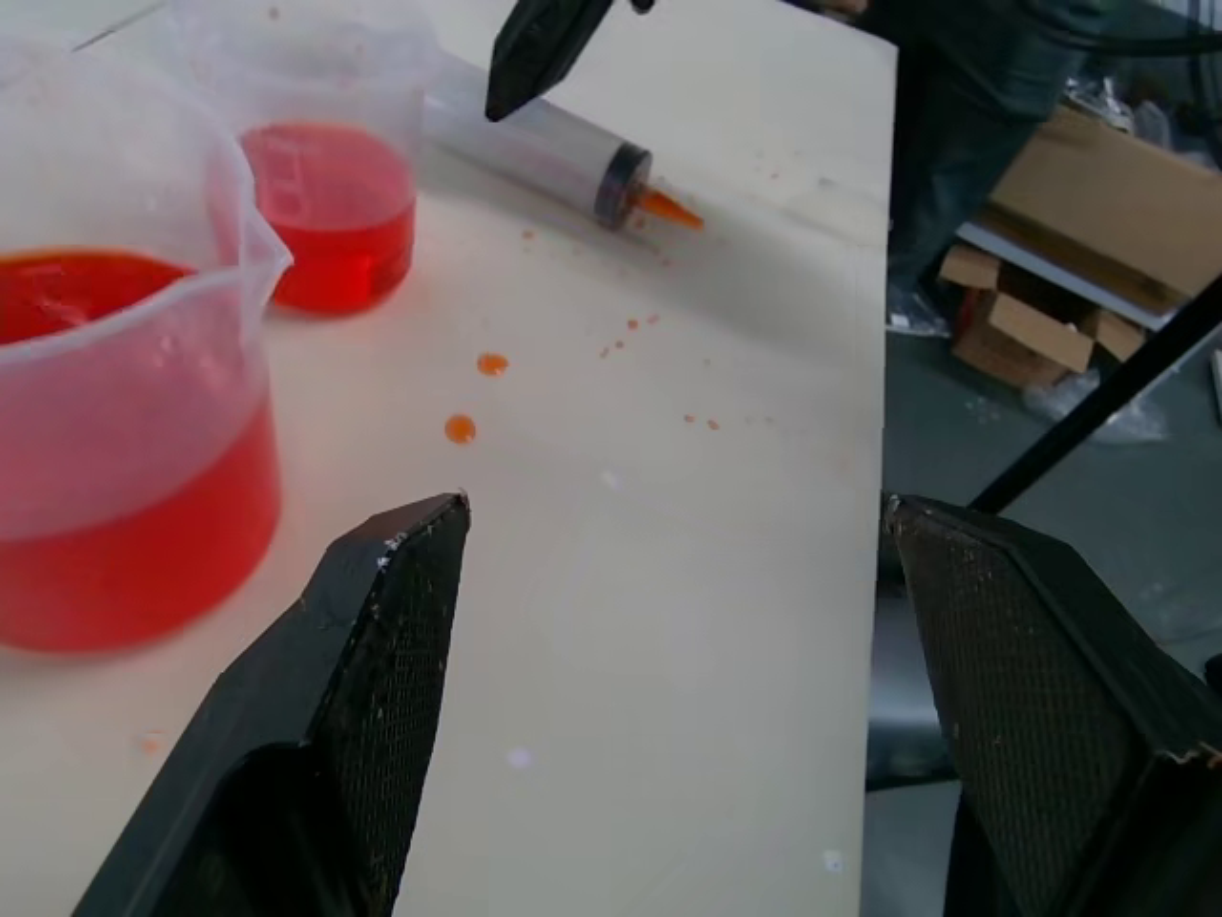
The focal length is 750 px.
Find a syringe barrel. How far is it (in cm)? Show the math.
Pixel: (545, 148)
Edges: (516, 181), (552, 105)
Span in pixels = √((552 - 516)² + (181 - 105)²) = 84 px
True span ≈ 3.7 cm
Distance = focal length · true span / span in pixels = 750 · 3.7 / 84 = 33.0 cm
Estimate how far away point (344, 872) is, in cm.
6.3
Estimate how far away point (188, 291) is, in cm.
13.3
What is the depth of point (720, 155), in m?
0.419
